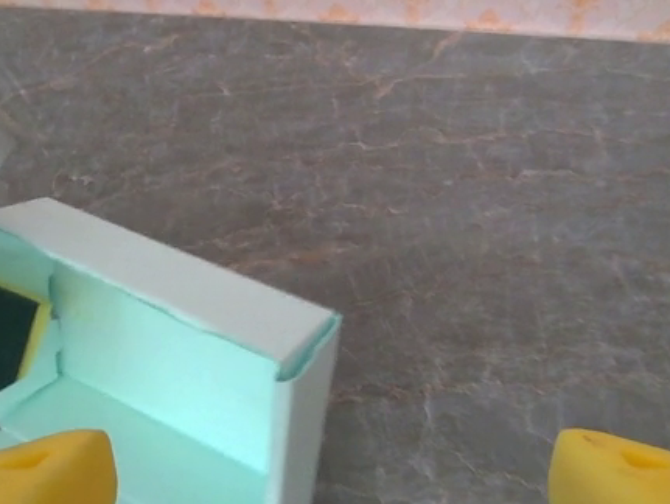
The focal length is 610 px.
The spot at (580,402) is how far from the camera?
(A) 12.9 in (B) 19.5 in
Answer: A
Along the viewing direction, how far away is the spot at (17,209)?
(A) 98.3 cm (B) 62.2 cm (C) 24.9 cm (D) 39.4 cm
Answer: C
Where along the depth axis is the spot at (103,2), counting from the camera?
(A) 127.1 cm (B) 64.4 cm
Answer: B
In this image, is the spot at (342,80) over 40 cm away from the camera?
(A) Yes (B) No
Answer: A
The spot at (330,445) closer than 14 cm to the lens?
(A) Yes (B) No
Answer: B
